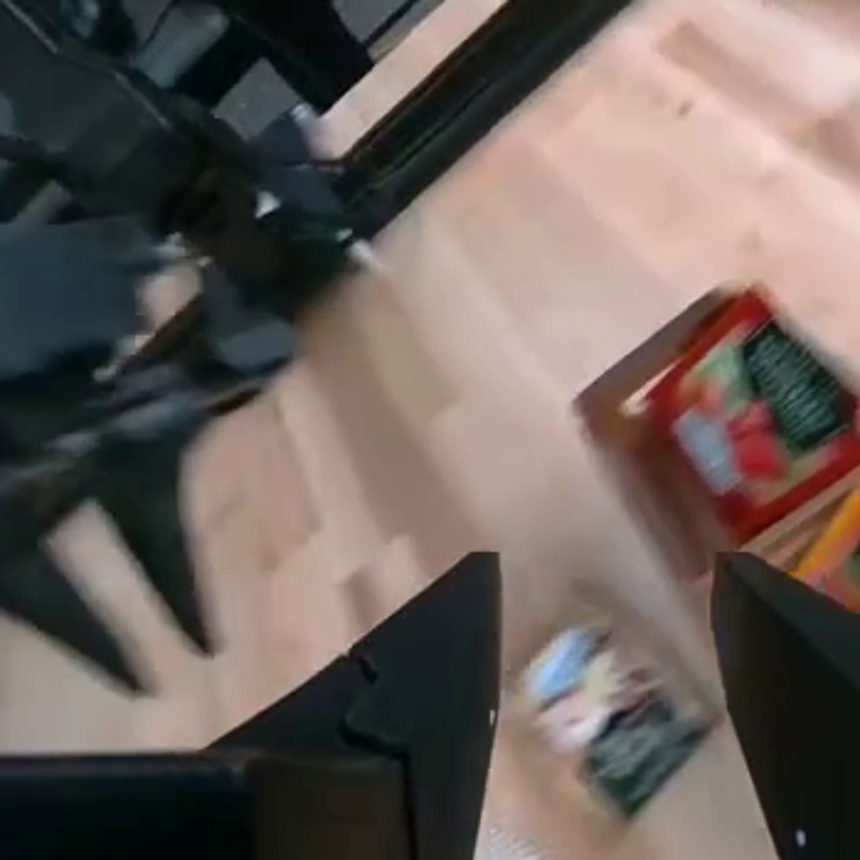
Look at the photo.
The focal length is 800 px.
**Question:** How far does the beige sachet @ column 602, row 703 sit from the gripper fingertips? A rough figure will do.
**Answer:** approx. 21 cm

